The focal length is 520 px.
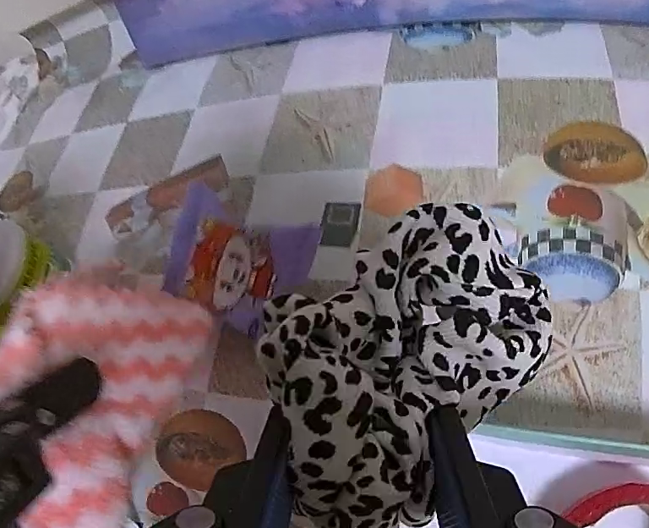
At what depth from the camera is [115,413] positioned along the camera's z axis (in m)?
0.18

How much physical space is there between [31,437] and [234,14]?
1.003 ft

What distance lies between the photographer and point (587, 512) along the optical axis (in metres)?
0.15

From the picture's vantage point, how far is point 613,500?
0.15 m

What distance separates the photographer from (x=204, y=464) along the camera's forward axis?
0.753ft

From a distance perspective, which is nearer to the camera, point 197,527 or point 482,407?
point 197,527

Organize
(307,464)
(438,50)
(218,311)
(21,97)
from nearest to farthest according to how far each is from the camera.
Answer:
(307,464) → (218,311) → (438,50) → (21,97)

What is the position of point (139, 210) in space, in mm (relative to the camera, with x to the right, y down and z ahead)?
(-118, -35, 315)

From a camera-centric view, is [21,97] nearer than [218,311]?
No

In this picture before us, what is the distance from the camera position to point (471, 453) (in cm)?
9.3

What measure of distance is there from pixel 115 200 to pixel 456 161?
22.1 centimetres

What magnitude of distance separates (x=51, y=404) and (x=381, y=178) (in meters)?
0.19

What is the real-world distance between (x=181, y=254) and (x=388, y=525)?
0.592 ft

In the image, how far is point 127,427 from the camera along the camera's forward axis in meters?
0.18

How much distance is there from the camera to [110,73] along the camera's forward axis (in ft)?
1.34

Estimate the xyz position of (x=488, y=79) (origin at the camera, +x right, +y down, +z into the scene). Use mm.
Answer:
(90, -103, 266)

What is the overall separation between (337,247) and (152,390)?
0.364 feet

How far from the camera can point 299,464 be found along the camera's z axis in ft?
0.32

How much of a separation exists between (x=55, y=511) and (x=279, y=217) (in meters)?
0.18

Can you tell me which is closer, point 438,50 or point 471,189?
point 471,189

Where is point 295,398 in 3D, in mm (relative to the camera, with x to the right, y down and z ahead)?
(-6, 26, 99)

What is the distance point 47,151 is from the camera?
392 mm

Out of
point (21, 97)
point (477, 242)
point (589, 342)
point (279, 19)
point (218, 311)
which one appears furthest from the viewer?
point (21, 97)
